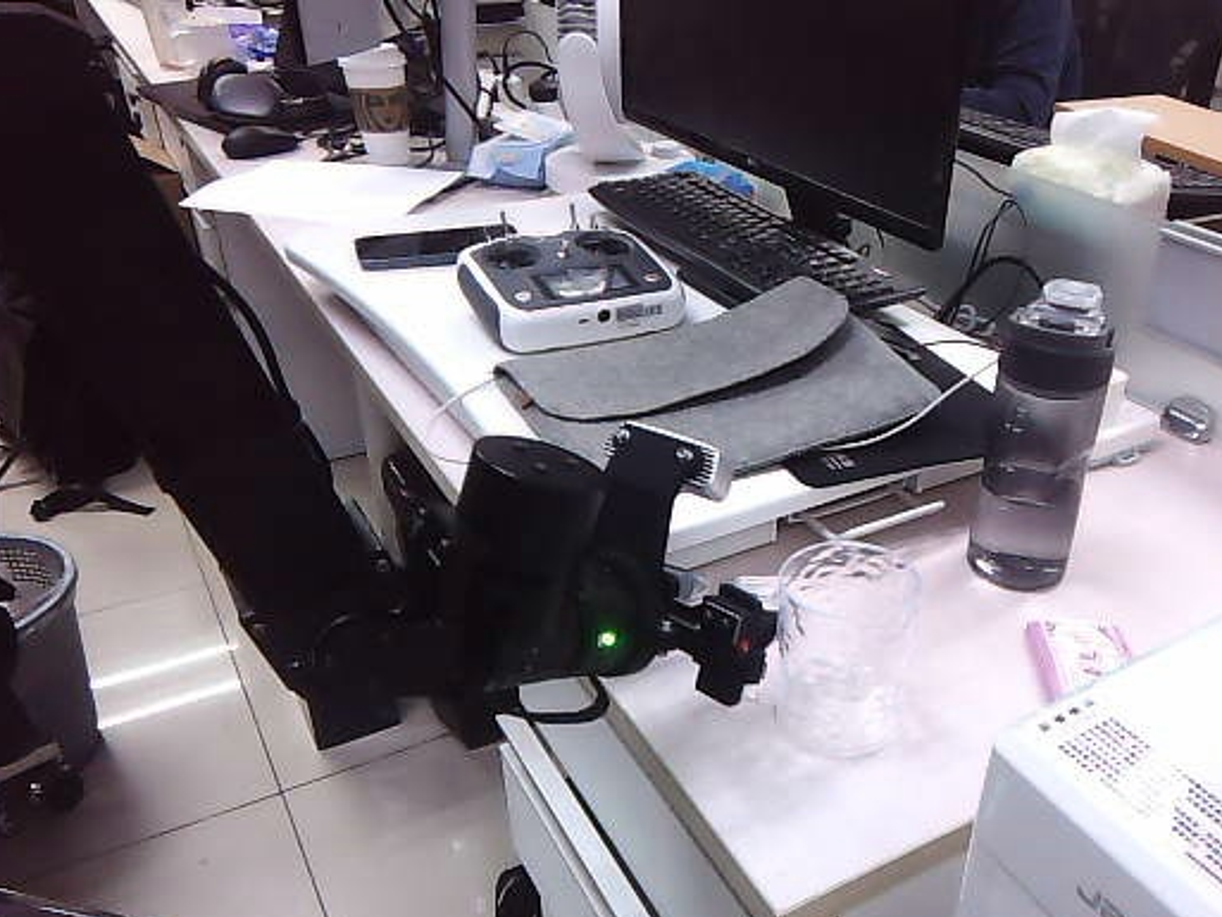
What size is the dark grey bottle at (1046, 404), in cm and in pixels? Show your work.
Actual span ≈ 20.7 cm
Edge pixels: (1010, 587), (1071, 282)
Span in pixels = √((1071 - 1010)² + (587 - 282)²) = 311 px
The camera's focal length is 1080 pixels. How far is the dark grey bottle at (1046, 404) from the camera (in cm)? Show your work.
Distance from the camera = focal length · actual span / span in pixels = 1080 · 20.7 / 311 = 71.9 cm
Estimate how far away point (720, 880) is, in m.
0.616
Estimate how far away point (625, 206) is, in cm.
117.8
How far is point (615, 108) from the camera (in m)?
1.358
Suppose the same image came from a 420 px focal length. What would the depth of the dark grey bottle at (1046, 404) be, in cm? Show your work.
Distance from the camera = focal length · actual span / span in pixels = 420 · 20.7 / 311 = 28.0 cm
